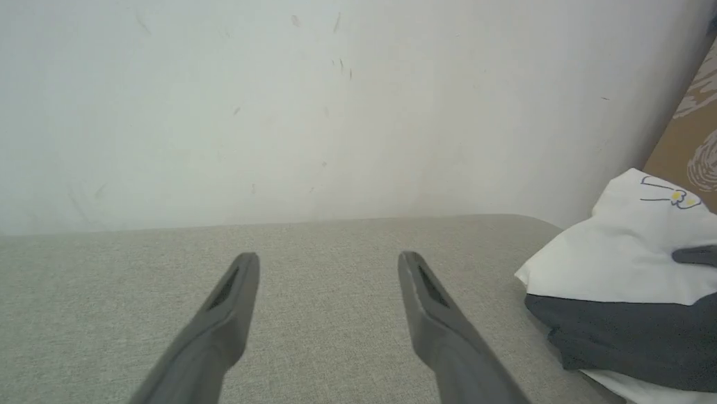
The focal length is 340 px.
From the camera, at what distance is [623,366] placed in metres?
0.26

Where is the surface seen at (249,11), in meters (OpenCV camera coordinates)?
(-0.150, -0.261, 0.469)

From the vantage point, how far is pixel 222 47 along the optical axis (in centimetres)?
47.5

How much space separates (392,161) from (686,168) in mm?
760

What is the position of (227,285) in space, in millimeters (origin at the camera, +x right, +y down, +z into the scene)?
(-34, 22, 87)

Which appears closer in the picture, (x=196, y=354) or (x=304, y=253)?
(x=196, y=354)

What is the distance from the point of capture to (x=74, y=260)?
323mm

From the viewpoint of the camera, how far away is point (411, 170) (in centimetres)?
70.4

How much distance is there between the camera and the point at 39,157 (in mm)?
441

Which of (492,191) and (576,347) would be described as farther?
(492,191)

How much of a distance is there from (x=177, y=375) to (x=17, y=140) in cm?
56.4

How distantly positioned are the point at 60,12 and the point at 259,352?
0.46 meters

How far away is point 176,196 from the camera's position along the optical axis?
0.54 meters

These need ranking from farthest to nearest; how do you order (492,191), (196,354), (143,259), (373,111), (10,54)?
(492,191)
(373,111)
(10,54)
(143,259)
(196,354)

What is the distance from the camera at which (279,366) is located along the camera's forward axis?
0.24 metres

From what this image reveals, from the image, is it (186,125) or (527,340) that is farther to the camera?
(186,125)

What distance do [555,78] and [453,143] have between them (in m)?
0.27

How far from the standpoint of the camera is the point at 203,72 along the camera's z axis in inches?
18.85

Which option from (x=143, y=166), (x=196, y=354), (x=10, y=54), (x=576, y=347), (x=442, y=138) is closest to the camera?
(x=196, y=354)

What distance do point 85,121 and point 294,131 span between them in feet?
0.96

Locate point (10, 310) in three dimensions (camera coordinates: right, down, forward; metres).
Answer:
(-0.279, 0.086, 0.250)

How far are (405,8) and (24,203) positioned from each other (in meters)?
0.64

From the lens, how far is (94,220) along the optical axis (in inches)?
19.88
